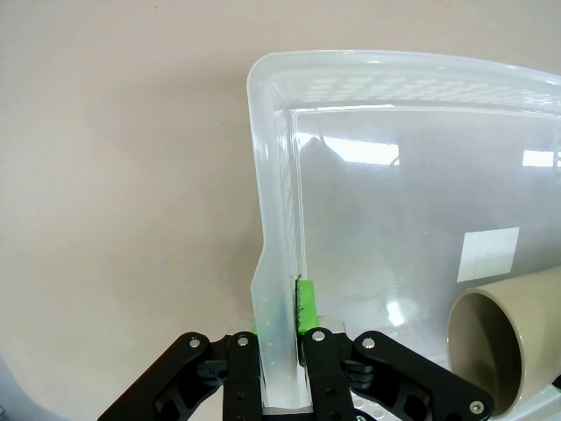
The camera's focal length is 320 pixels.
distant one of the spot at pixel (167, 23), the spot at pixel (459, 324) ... spot at pixel (459, 324)
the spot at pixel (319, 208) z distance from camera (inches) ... 7.4
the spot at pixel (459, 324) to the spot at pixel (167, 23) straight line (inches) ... 11.2
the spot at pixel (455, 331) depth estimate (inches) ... 7.9
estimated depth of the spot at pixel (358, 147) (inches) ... 6.9
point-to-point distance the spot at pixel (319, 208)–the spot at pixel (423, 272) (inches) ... 3.4
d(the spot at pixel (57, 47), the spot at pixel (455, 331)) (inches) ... 14.2
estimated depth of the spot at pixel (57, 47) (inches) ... 6.6
